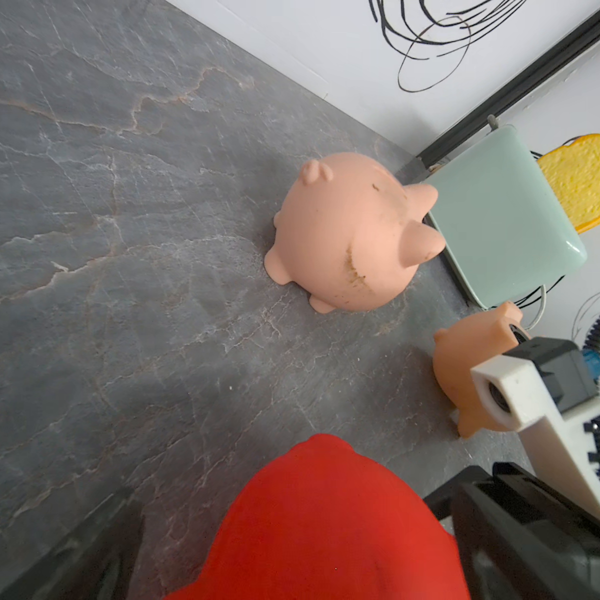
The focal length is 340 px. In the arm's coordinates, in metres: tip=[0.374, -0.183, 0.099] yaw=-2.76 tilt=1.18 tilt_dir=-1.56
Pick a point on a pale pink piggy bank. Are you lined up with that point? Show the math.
Pale pink piggy bank: at (353, 244)
Going straight down, the gripper lands at: (162, 508)
Offset right in the image ≈ 0.067 m
Offset up in the image ≈ 0.139 m
Image right, in the arm's axes = (cos(yaw), sin(yaw)) = (cos(-2.76), sin(-2.76)) = (-0.928, -0.372)
Image up, in the arm's axes = (-sin(yaw), cos(yaw)) = (0.372, -0.928)
Move = offset right × image right + offset up × image up = 0.067 × (-0.928, -0.372) + 0.139 × (0.372, -0.928) = (-0.010, -0.154) m
Goal = tip + move = (0.374, -0.183) + (-0.010, -0.154) = (0.364, -0.337) m
Length of the move = √((-0.010)² + (-0.154)²) = 0.154 m
Lined up (within 0.02 m)? 0.154 ≥ 0.02, so no
